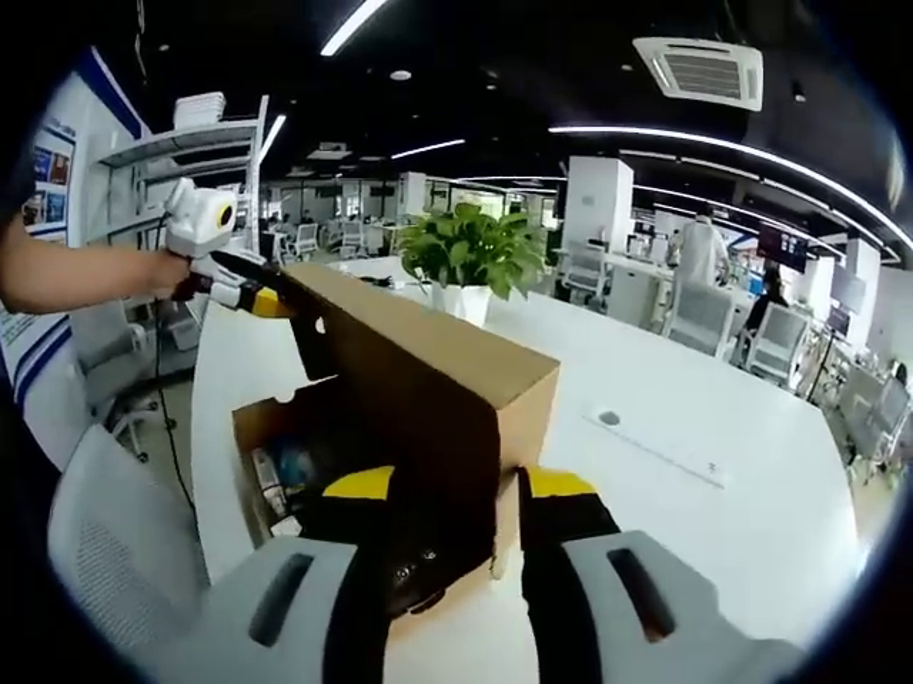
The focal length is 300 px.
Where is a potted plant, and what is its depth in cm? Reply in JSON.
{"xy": [471, 250], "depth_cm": 67.7}
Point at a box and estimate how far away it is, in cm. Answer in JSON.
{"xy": [257, 428], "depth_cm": 30.6}
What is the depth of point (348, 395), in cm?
36.4
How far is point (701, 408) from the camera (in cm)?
47.2
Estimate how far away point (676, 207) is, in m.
4.78
